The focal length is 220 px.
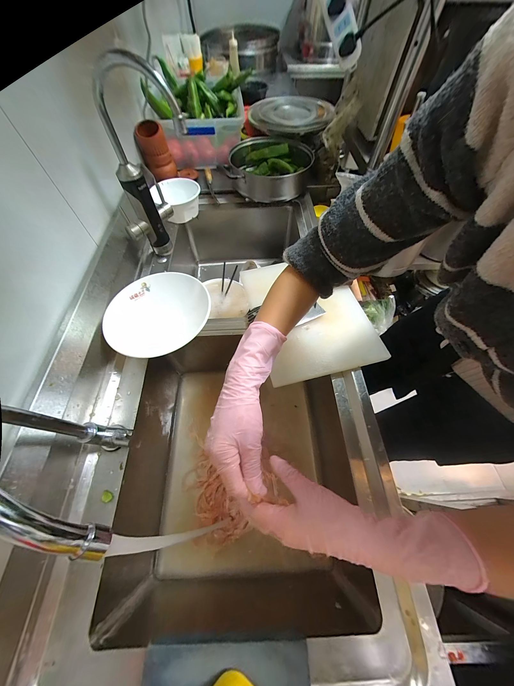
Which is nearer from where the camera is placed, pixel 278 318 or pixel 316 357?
pixel 278 318

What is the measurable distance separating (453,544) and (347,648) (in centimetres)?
24.4

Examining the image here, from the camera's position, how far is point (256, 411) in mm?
256

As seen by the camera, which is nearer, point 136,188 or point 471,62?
point 471,62

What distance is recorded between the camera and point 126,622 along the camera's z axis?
0.370 metres

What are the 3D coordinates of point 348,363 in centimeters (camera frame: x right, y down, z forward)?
(19.9, 4.5, 48.8)

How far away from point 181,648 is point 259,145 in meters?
1.303

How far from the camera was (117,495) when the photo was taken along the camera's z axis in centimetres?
39.3

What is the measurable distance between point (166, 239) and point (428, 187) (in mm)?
641

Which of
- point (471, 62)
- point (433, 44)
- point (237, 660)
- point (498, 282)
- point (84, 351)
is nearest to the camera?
point (471, 62)

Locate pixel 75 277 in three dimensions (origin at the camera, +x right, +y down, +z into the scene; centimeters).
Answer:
(-46.1, -16.7, 56.9)

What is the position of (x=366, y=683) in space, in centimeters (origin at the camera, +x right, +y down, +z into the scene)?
(14.0, 43.4, 28.6)

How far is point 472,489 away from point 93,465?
4.513 feet

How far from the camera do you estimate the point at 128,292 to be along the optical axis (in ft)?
1.760

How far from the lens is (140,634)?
0.360 metres

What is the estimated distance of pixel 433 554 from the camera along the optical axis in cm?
20.2

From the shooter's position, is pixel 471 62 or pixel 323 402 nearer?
pixel 471 62

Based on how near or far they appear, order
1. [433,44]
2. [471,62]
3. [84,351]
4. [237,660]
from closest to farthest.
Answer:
[471,62]
[237,660]
[84,351]
[433,44]

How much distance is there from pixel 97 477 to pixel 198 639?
0.277 m

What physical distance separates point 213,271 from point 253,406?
90.5cm

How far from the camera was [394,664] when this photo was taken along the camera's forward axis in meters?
0.298

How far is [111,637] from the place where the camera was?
0.335 metres

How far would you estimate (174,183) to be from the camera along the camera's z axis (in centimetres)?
80.1
